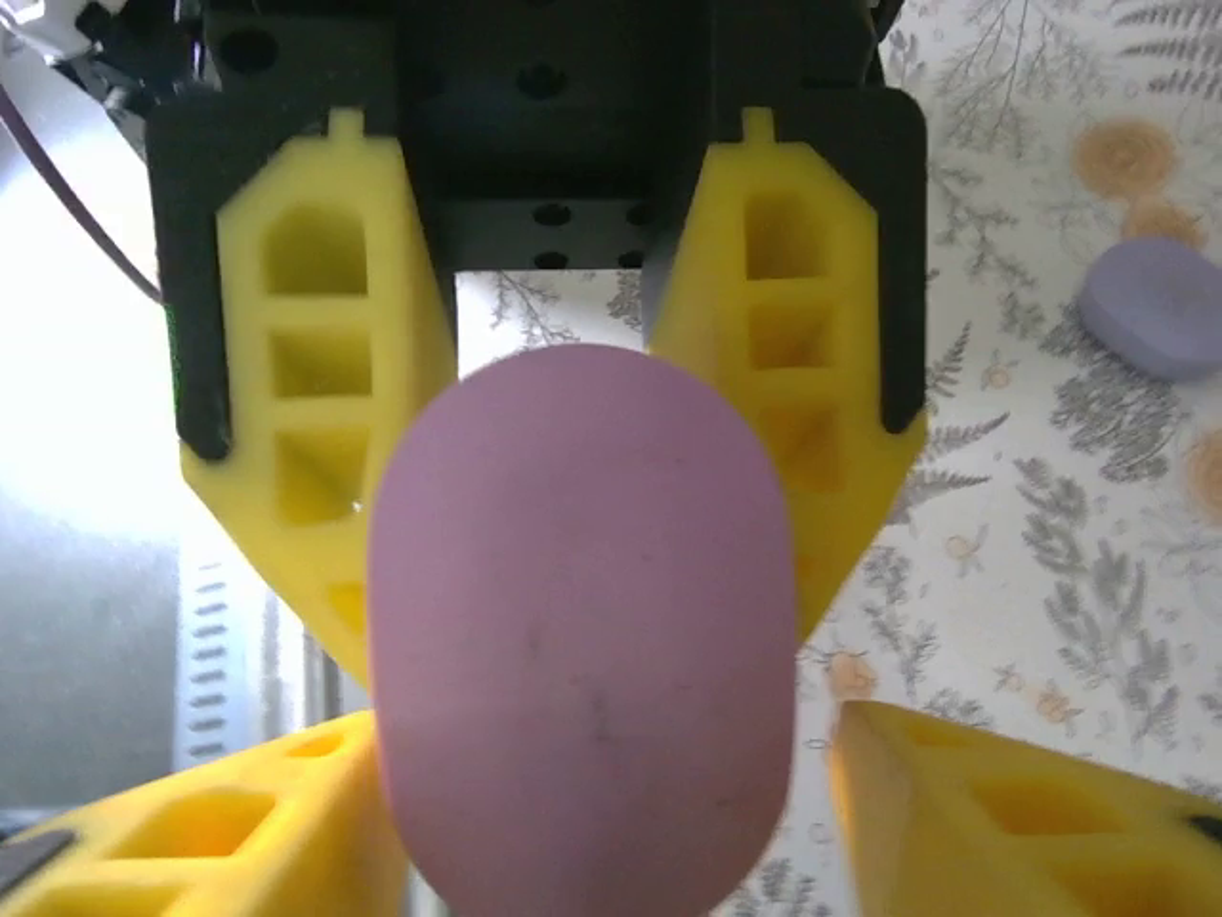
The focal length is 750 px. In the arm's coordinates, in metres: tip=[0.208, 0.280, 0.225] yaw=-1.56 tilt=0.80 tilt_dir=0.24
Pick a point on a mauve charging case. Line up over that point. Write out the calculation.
Mauve charging case: at (583, 631)
Going straight down, the gripper lands at: (626, 742)
Gap right in the image: about 0.004 m
Gap up in the image: about 0.010 m
Image right, in the arm's axes = (cos(yaw), sin(yaw)) = (cos(-1.56), sin(-1.56)) = (0.011, -1.000)
Image up, in the arm's axes = (-sin(yaw), cos(yaw)) = (1.000, 0.011)
Move = gap right * image right + gap up * image up = 0.004 * (0.011, -1.000) + 0.010 * (1.000, 0.011) = (0.010, -0.004) m
Goal = tip + move = (0.208, 0.280) + (0.010, -0.004) = (0.218, 0.276) m
Length of the move = sqrt(0.010^2 + (-0.004)^2) = 0.011 m
Lined up already (within 0.02 m)? 0.011 < 0.02, so yes
